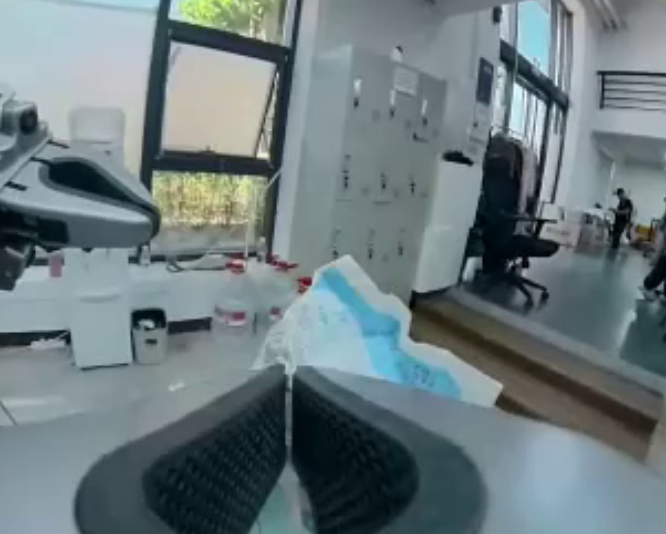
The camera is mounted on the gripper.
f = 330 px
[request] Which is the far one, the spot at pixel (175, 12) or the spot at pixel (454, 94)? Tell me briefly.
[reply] The spot at pixel (454, 94) is the more distant one.
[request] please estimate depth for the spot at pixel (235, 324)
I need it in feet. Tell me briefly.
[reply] Around 7.8 ft.
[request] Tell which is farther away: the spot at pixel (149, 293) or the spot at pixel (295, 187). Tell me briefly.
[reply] My answer is the spot at pixel (295, 187).
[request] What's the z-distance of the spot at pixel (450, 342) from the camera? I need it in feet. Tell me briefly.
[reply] I'd say 9.1 ft.
